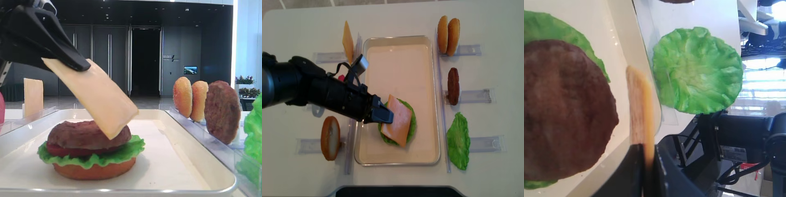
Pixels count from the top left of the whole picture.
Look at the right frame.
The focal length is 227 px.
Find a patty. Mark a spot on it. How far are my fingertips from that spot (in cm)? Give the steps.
Where the fingertips would meet: pixel (647, 153), depth ≈ 12.1 cm
Patty: pixel (548, 106), depth ≈ 14.2 cm
Ahead = object depth − fingertip depth = 14.2 − 12.1 = 2.1 cm
Right of the fingertips ≈ -6.1 cm
Down from the fingertips ≈ -2.5 cm
Straight-line distance = √(ahead² + right² + down²) = √(2.1² + (-6.1)² + (-2.5)²) = 6.9 cm
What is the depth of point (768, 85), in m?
3.46
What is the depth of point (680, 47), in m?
0.28
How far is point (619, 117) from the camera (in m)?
0.25
